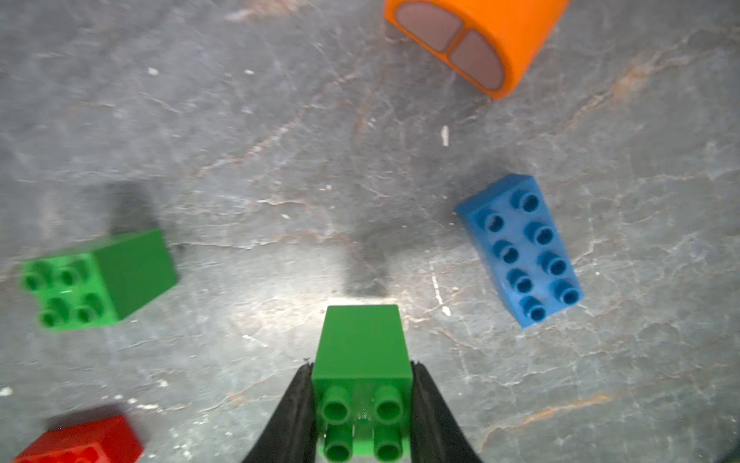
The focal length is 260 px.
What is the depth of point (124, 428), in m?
0.17
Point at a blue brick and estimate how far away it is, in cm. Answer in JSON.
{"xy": [507, 217], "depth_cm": 11.7}
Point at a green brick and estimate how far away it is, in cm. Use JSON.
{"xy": [360, 377], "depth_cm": 8.0}
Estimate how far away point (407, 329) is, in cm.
15.4
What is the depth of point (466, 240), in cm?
14.0
